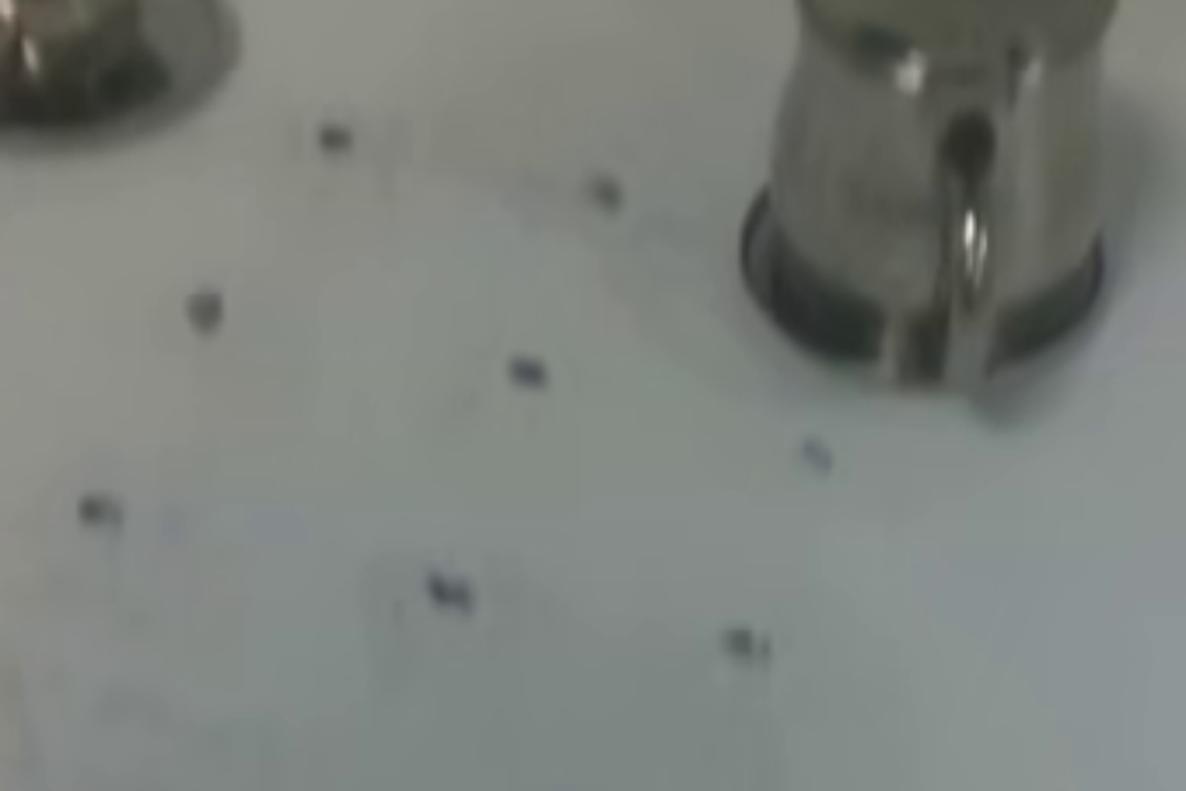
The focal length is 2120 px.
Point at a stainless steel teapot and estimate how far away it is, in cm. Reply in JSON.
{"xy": [921, 232], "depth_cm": 48.9}
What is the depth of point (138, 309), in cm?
54.9
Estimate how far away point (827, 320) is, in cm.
51.8
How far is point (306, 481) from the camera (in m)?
0.51
